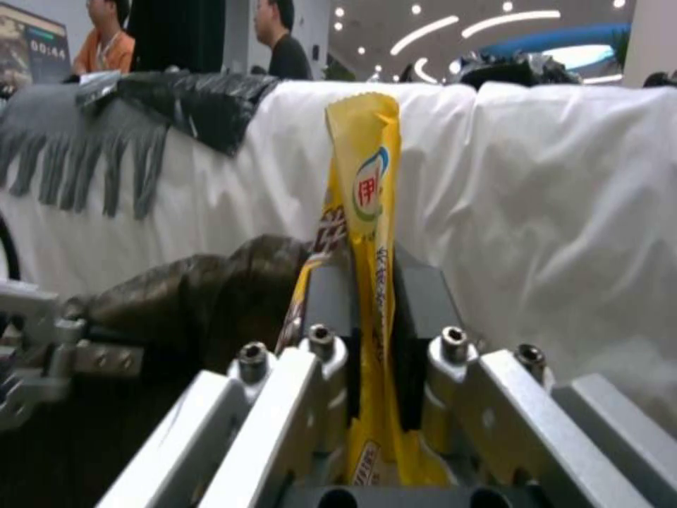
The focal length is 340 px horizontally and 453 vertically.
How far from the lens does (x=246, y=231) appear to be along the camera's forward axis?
40.6cm

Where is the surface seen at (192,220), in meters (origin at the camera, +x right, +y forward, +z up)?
(-0.191, 0.445, 0.032)

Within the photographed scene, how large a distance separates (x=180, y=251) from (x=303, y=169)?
19.0 centimetres

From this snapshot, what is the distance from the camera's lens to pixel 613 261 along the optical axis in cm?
27.5

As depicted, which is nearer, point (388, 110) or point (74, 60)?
point (388, 110)

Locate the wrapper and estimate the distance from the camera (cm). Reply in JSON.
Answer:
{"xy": [367, 184], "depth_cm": 10.9}

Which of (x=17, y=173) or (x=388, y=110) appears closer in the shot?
(x=388, y=110)

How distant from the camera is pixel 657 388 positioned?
0.866ft

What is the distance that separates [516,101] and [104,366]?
0.357m

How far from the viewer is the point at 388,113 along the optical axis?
0.350 feet

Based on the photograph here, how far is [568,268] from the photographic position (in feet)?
0.956

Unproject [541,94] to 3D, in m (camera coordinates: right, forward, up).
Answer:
(0.191, 0.322, 0.113)

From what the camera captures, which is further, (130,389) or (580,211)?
(580,211)

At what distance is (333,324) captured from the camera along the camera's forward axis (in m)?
0.092

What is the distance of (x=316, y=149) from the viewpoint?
0.384 meters

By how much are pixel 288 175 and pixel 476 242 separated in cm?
20.8

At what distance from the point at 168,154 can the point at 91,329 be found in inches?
13.67

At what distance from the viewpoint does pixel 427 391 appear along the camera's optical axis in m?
0.089
